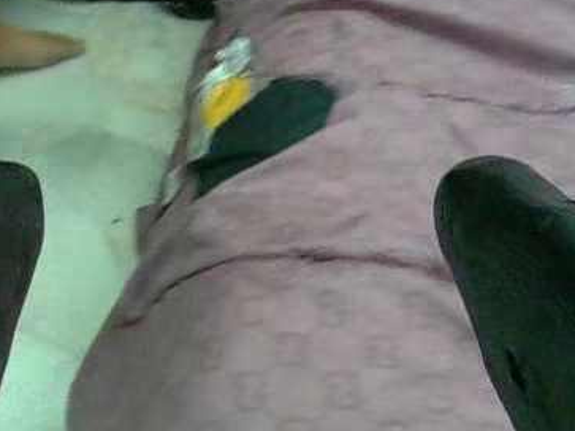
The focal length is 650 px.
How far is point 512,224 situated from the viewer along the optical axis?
84 mm

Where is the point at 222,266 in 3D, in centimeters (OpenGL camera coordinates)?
(-3.0, -2.3, -29.4)

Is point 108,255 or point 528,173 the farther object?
point 108,255

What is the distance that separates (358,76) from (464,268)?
0.290 meters

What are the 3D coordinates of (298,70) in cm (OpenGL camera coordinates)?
(0.7, 8.9, -39.3)

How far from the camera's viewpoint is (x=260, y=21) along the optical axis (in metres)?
0.447

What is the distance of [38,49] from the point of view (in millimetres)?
895

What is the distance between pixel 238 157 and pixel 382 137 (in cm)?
7.7

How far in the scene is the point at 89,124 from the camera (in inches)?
35.21

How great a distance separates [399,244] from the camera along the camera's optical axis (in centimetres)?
29.0

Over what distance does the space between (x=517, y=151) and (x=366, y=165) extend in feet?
0.274

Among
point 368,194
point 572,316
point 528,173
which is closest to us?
point 572,316

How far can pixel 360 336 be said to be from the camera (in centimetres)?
26.1

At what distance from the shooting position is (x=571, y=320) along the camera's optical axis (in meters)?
0.072

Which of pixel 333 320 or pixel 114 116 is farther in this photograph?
pixel 114 116

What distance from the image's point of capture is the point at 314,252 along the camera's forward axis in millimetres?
286

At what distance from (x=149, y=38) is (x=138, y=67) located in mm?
71

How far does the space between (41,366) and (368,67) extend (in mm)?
513

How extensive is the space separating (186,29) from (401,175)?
804mm

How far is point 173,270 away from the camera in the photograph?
317 millimetres

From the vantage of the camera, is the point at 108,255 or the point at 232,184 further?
the point at 108,255

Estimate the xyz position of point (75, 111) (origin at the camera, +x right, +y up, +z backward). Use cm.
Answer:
(-31.1, 15.1, -90.3)

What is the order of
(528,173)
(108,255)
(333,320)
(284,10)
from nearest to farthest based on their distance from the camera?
(528,173)
(333,320)
(284,10)
(108,255)
